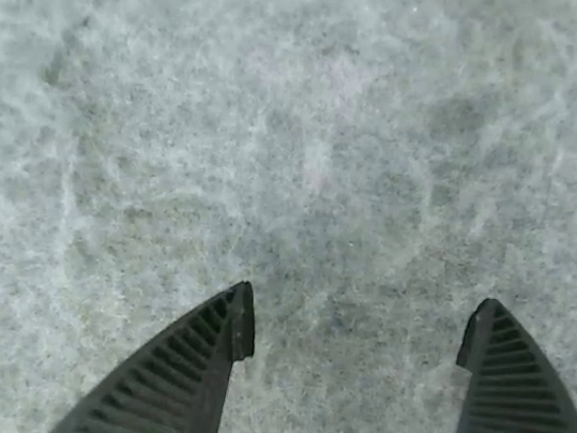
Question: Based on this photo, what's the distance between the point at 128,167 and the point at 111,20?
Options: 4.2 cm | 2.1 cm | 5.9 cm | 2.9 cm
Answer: 4.2 cm

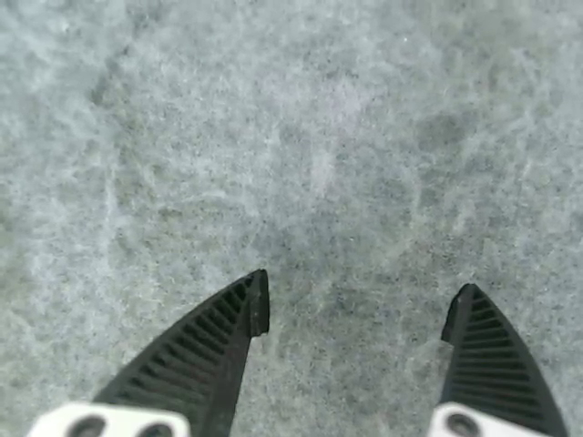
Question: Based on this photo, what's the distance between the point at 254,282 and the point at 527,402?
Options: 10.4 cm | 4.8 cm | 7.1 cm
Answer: 7.1 cm

